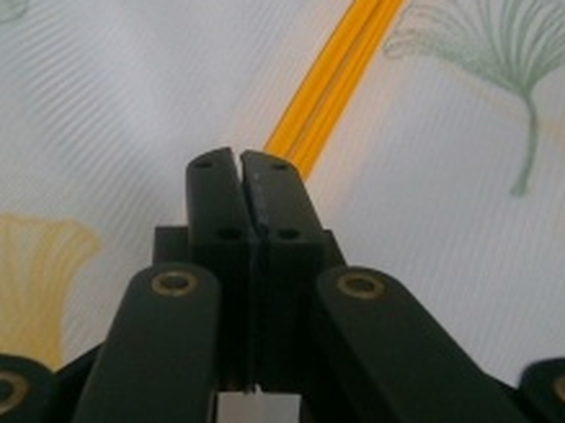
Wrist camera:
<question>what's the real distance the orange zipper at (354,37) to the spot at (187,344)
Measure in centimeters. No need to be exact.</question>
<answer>Approximately 10 cm.</answer>
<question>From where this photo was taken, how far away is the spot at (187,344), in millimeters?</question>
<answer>Approximately 61 mm.</answer>
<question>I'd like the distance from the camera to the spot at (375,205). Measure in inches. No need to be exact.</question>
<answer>Approximately 5 in.</answer>
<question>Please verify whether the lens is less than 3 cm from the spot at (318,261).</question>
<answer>No.</answer>
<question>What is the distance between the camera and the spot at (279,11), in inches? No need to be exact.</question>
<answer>Approximately 5 in.</answer>
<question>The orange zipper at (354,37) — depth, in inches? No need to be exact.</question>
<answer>Approximately 5 in.</answer>
